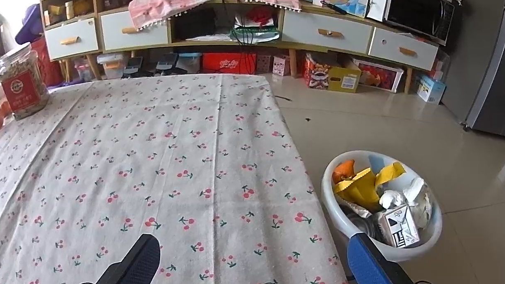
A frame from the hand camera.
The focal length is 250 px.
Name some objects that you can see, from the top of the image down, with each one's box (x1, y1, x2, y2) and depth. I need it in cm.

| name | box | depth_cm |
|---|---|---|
| red cardboard box | [202, 52, 256, 75] | 125.1 |
| yellow cardboard box | [303, 52, 361, 92] | 117.3 |
| white trash bin | [322, 150, 442, 262] | 27.3 |

